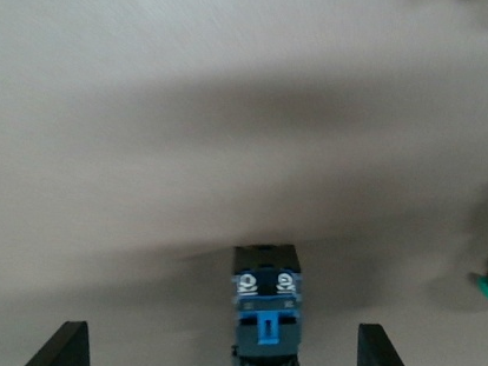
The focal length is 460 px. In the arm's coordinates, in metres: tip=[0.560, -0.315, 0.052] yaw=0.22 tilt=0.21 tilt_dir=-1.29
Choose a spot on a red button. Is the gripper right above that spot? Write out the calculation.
Red button: at (268, 345)
Going straight down, the gripper lands at: (228, 277)
Gap right in the image ≈ 0.017 m
Gap up in the image ≈ -0.024 m
Image right, in the arm's axes = (cos(yaw), sin(yaw)) = (cos(0.22), sin(0.22)) = (0.976, 0.218)
Image up, in the arm's axes = (-sin(yaw), cos(yaw)) = (-0.218, 0.976)
Move = gap right * image right + gap up * image up = 0.017 * (0.976, 0.218) + (-0.024) * (-0.218, 0.976) = (0.022, -0.020) m
Goal = tip + move = (0.560, -0.315) + (0.022, -0.020) = (0.582, -0.335) m
Distance to move = sqrt(0.022^2 + (-0.020)^2) = 0.030 m
Lined up (within 0.02 m)? 0.030 >= 0.02, so no
